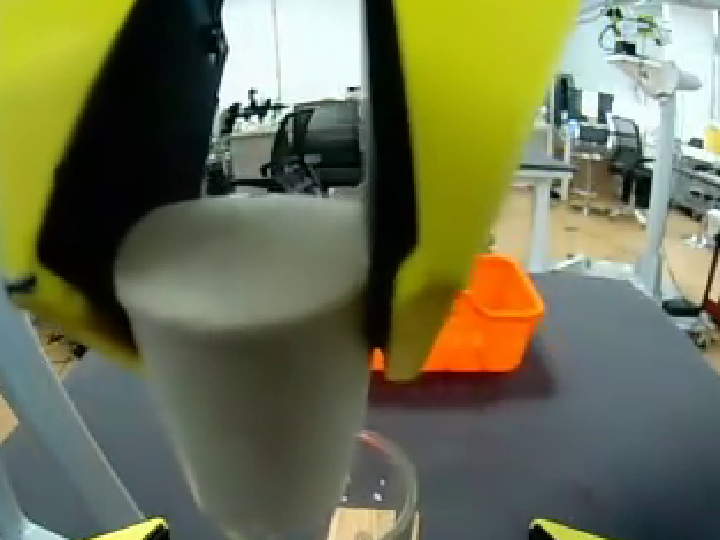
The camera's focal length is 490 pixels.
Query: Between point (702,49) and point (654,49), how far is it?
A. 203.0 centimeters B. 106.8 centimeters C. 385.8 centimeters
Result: C
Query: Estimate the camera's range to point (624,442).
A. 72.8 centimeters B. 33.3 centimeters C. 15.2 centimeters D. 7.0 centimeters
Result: B
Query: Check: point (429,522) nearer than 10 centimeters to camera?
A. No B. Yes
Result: A
